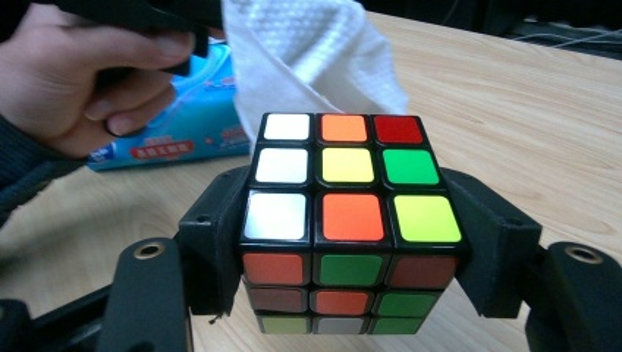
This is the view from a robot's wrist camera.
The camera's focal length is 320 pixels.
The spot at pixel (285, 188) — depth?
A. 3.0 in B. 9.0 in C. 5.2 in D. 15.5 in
A
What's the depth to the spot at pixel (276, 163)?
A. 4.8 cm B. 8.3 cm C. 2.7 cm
B
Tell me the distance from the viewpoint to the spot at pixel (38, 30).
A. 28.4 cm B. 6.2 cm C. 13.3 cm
C
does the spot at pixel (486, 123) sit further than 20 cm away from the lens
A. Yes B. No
A
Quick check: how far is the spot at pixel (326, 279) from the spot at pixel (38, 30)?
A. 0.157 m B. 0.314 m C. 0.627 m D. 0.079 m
A
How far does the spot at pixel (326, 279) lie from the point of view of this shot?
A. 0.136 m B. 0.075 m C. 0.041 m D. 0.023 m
B
